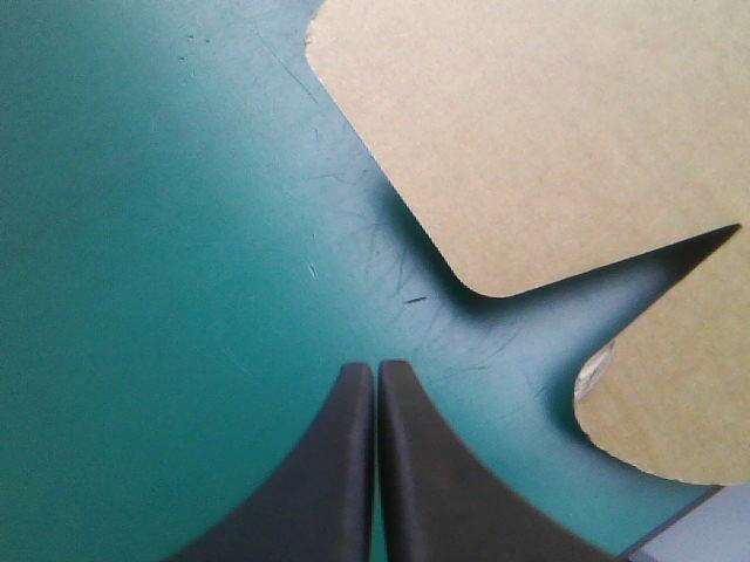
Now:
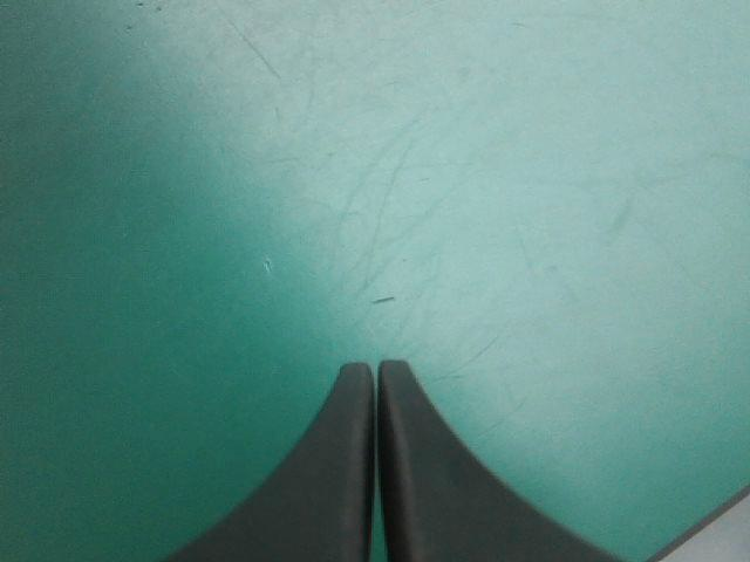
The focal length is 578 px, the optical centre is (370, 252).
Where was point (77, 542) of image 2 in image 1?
[156, 511]
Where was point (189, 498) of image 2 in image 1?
[250, 473]
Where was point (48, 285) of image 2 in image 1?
[121, 289]
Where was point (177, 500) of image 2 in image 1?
[240, 475]
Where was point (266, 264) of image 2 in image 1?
[311, 269]
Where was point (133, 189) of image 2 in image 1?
[191, 203]
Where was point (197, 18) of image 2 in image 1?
[243, 47]
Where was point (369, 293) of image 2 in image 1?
[403, 294]
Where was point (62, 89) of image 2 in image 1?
[125, 114]
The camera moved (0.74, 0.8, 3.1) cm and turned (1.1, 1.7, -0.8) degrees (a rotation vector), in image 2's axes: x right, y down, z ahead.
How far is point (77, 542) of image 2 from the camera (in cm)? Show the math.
Same point in image 1: (156, 511)
Lens distortion: small
With the camera's turn undone = (156, 511) rotated by (-1.1, -1.7, 0.8) degrees = (131, 524)
Shift in x = 131 - 77 = 54 px
Pixels from centre = 131 - 370 = -239 px
Depth = (focal length * move right - pixels from centre * move ahead) / shift = (578 * 0.74 - (-239) * 3.1) / 54 = (427.72 - (-740.9)) / 54 = 1168.62 / 54 = 21.6 cm
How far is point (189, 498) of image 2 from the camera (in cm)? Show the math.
Same point in image 1: (250, 473)
Lens distortion: small
With the camera's turn undone = (250, 473) rotated by (-1.1, -1.7, 0.8) degrees = (228, 486)
Shift in x = 228 - 189 = 39 px
Pixels from centre = 228 - 370 = -142 px
Depth = (focal length * move right - pixels from centre * move ahead) / shift = (578 * 0.74 - (-142) * 3.1) / 39 = (427.72 - (-440.2)) / 39 = 867.92 / 39 = 22.3 cm
